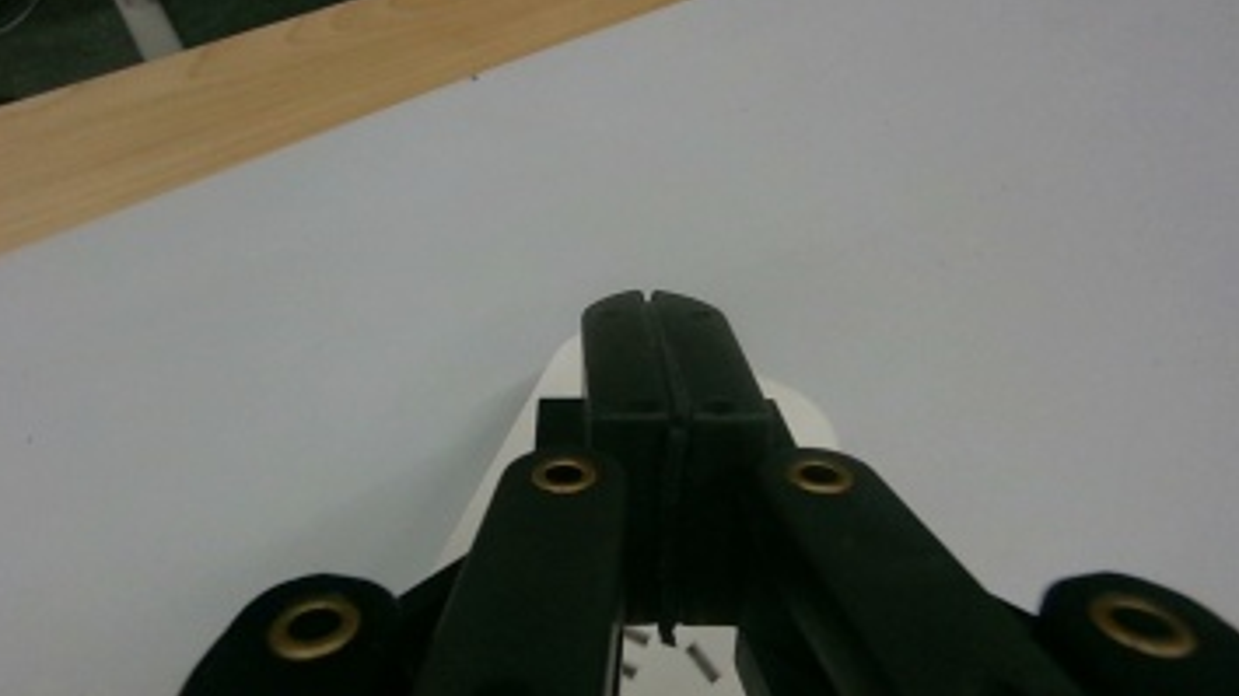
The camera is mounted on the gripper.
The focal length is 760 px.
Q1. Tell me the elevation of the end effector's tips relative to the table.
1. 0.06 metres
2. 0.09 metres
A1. 2

